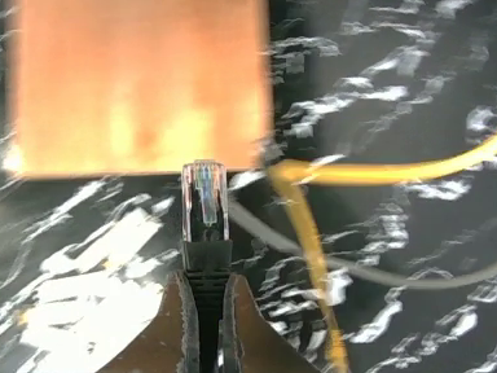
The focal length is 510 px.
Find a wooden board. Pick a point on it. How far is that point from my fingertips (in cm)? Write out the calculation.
Where the fingertips would meet: at (212, 284), depth ≈ 14.9 cm
Wooden board: at (137, 79), depth ≈ 45.0 cm
Ahead = object depth - fingertip depth = 45.0 - 14.9 = 30.1 cm
Right of the fingertips ≈ -7.0 cm
Down from the fingertips ≈ -14.2 cm
Total distance = √(ahead² + right² + down²) = √(30.1² + (-7.0)² + (-14.2)²) = 34.0 cm
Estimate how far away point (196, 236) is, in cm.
13.8
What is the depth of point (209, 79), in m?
0.456
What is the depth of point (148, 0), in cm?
45.6
